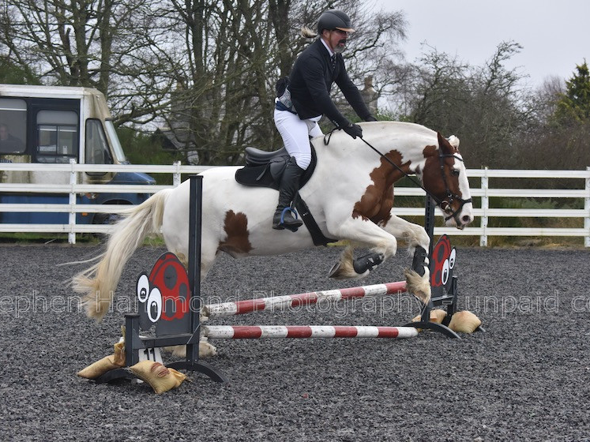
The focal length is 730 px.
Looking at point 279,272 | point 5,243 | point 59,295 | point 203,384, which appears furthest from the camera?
point 5,243

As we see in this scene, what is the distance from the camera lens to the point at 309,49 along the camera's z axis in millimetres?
4851

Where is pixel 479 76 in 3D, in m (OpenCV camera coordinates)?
(4.33, -3.38, 17.14)

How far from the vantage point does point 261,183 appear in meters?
4.96

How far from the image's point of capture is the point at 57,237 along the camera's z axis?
1260 cm

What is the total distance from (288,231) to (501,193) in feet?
27.2

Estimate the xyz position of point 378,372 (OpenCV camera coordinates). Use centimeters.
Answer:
(50, 90, 436)

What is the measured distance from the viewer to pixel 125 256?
484cm

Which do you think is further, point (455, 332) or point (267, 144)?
point (267, 144)

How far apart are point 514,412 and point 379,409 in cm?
64

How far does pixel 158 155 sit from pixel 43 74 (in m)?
2.77

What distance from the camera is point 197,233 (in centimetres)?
422

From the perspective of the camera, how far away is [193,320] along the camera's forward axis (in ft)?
13.9

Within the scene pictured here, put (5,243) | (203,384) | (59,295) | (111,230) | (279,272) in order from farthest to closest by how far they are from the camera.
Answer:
(5,243) > (279,272) > (59,295) > (111,230) > (203,384)

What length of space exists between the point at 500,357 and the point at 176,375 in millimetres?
2107

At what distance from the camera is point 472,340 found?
5.38 m

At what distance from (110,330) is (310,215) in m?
1.98

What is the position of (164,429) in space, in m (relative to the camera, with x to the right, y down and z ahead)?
(-0.57, 0.91, 3.19)

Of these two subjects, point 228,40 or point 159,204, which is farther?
point 228,40

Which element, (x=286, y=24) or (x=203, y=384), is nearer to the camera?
(x=203, y=384)

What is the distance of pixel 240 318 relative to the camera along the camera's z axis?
634 centimetres

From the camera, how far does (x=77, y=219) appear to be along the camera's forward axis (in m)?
12.9

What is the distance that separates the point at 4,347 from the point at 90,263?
4.93 metres
